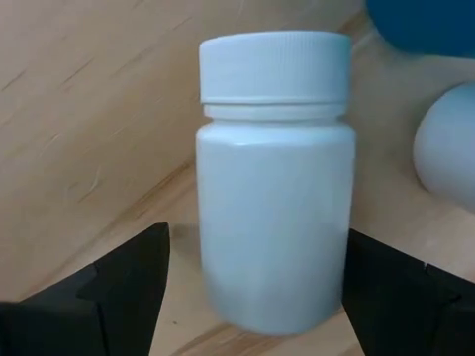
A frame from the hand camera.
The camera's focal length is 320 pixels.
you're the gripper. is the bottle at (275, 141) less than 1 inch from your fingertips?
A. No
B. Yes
A. No

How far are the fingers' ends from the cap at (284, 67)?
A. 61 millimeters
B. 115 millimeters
A. 61 millimeters

